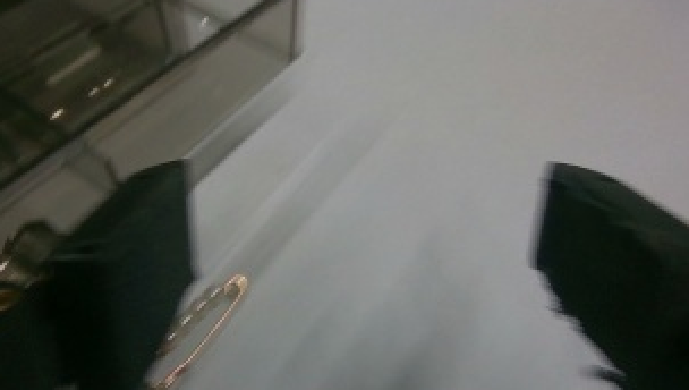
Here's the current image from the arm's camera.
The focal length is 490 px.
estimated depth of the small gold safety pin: 140 millimetres.
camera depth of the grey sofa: No grey sofa in view.
